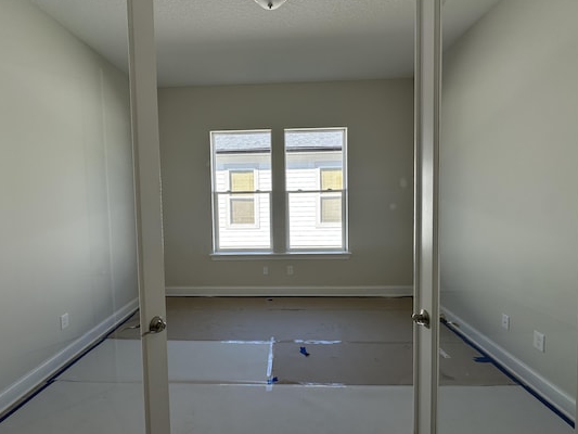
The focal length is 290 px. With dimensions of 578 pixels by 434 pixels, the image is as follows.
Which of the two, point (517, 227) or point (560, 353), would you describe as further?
point (517, 227)

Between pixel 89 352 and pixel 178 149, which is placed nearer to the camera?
pixel 89 352

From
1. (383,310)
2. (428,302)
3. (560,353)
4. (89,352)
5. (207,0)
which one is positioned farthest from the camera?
(383,310)

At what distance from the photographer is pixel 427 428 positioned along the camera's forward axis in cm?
117

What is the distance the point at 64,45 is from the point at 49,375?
1645 millimetres

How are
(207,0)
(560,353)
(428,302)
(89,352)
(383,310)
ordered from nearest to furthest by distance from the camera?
1. (560,353)
2. (428,302)
3. (89,352)
4. (207,0)
5. (383,310)

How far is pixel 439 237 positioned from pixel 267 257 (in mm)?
3227

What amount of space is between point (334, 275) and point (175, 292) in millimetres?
2311

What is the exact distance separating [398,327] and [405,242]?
1.34 meters

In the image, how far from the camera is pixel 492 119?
4.57 ft

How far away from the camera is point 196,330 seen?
308 cm

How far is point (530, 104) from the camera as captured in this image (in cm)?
122

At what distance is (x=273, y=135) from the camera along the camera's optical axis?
159 inches

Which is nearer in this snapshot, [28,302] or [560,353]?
[560,353]

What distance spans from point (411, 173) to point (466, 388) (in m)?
3.21

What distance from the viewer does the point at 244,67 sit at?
340 cm

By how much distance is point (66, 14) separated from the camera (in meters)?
1.34

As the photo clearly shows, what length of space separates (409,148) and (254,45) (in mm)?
2407

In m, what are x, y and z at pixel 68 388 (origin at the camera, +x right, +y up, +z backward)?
(-1.12, -0.87, -1.43)

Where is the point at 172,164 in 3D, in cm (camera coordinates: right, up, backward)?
(-167, 76, -404)

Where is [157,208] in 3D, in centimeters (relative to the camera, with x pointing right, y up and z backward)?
(-52, 3, -110)

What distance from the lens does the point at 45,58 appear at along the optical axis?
1318 mm

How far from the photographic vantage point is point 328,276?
4171mm
